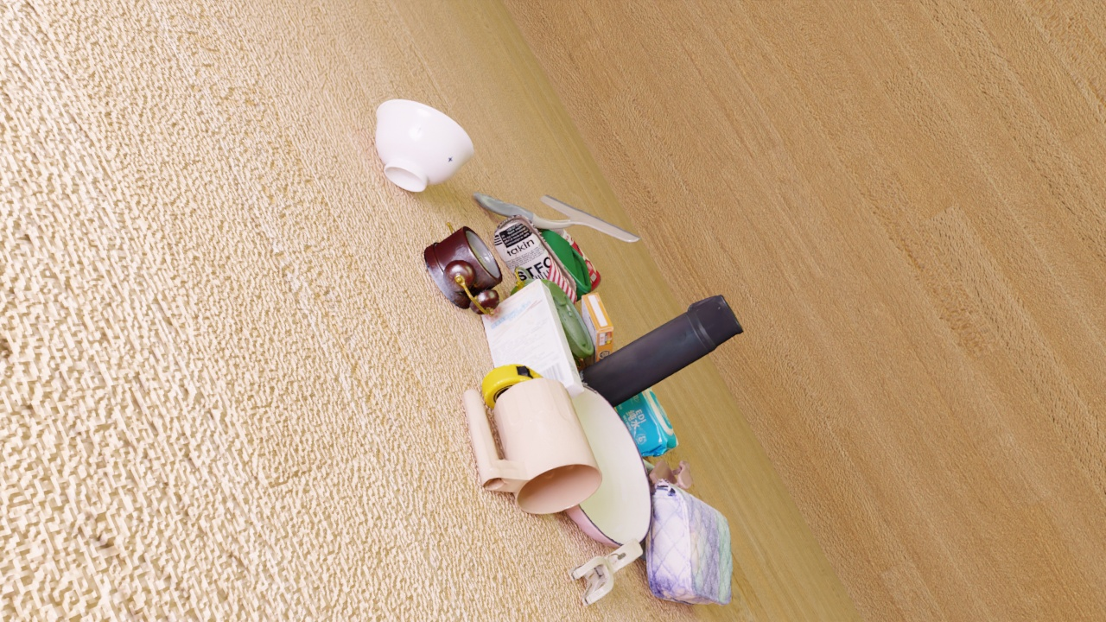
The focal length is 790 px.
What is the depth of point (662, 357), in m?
1.058
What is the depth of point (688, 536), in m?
0.971
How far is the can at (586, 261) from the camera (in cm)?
144.0
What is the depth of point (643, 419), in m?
1.225
